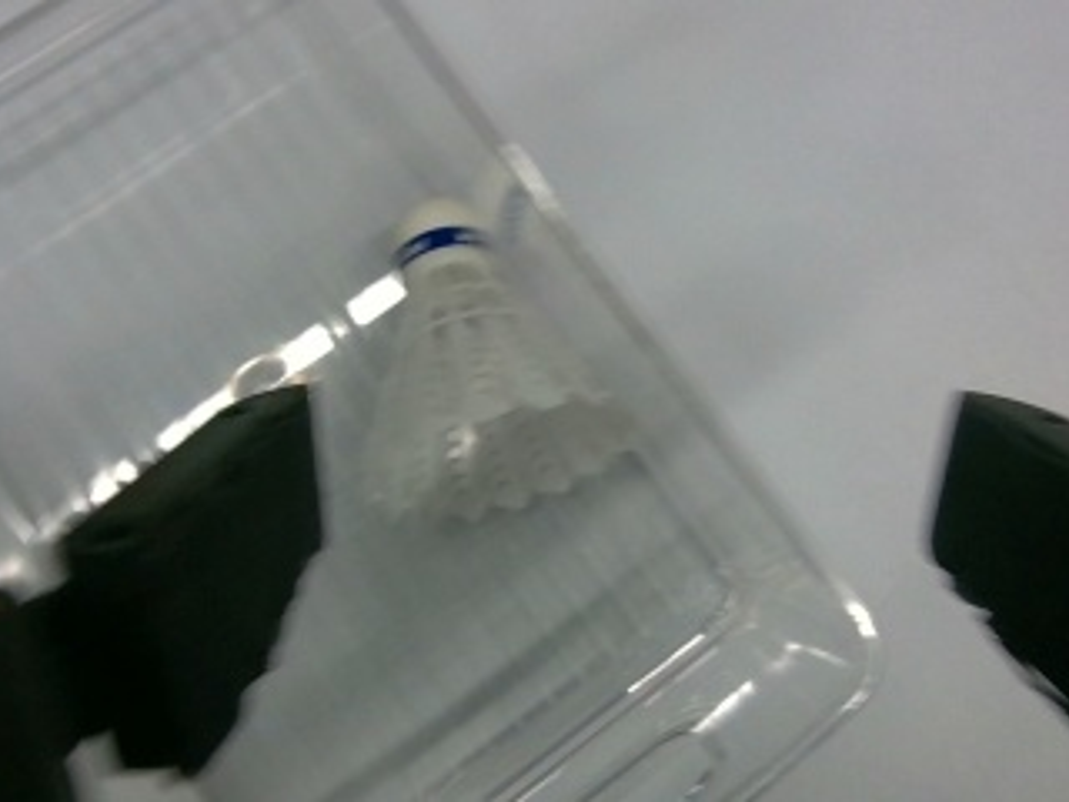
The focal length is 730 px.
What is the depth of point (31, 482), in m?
0.199
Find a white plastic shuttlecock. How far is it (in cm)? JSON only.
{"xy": [499, 426], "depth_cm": 19.9}
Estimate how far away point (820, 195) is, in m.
0.214
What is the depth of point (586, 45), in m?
0.217
